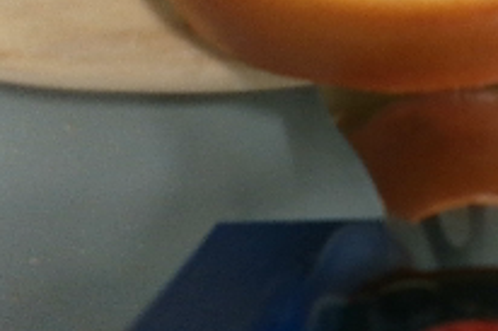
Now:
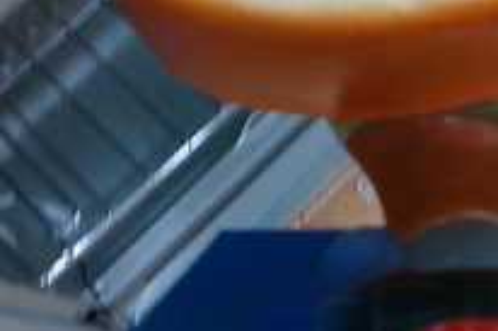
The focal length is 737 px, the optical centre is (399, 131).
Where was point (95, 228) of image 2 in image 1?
out of view
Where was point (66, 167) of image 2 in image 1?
out of view
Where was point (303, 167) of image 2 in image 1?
out of view
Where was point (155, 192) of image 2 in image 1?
out of view
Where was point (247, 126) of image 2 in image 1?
out of view
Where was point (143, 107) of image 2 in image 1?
out of view
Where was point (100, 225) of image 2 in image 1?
out of view
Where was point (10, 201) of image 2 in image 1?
out of view
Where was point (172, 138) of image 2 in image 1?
out of view
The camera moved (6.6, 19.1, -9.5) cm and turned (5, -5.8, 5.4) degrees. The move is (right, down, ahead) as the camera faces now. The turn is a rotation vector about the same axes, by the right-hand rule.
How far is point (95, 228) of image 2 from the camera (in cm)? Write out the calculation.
Same point in image 1: out of view, so can't triangulate
Depth by eye ~ 26.5 cm
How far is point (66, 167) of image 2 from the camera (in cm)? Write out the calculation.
Same point in image 1: out of view, so can't triangulate
Depth by eye ~ 27.2 cm
